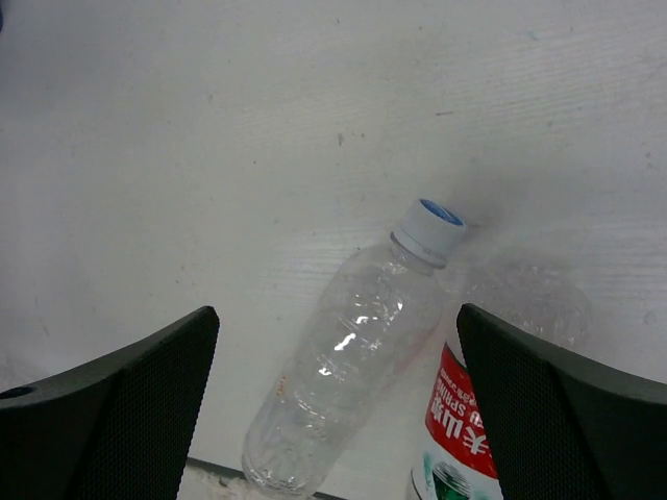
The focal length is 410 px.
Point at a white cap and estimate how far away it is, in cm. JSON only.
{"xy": [429, 231], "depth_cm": 23.2}
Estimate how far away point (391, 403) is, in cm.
27.6
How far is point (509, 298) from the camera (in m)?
0.227
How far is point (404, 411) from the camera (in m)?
0.273
